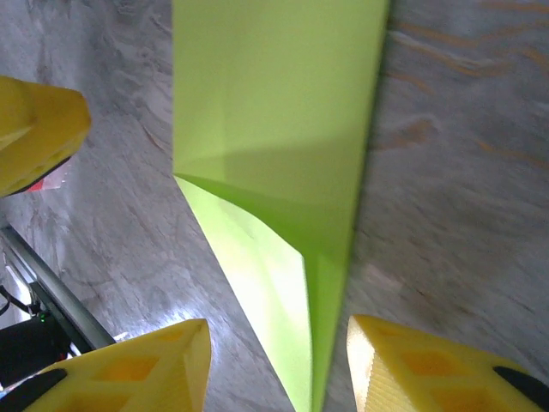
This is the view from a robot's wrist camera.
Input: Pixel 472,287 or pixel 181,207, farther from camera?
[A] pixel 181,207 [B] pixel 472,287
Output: [A] pixel 181,207
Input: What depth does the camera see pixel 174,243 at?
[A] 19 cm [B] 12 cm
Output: [A] 19 cm
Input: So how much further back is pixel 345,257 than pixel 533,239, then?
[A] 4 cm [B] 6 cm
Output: [A] 4 cm
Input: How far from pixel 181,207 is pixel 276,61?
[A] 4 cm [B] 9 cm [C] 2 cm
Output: [B] 9 cm
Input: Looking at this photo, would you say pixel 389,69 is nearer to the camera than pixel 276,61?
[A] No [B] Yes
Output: [B] Yes
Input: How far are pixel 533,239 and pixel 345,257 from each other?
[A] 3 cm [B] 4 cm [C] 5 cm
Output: [C] 5 cm
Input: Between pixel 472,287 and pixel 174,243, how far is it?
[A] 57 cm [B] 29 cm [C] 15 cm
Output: [C] 15 cm
